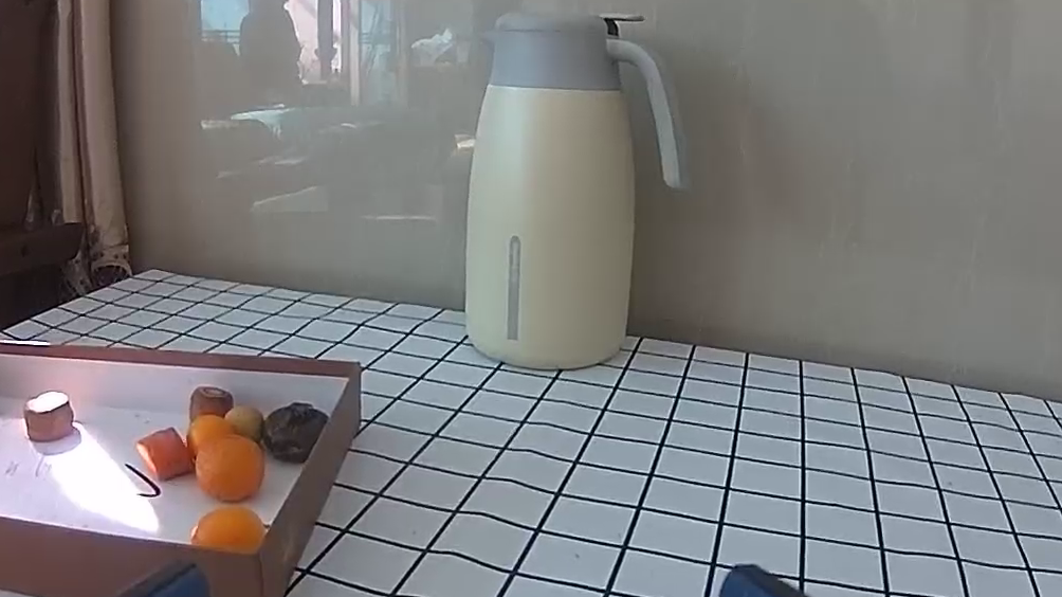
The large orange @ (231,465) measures 39 millimetres across.
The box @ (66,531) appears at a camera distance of 312 millimetres.
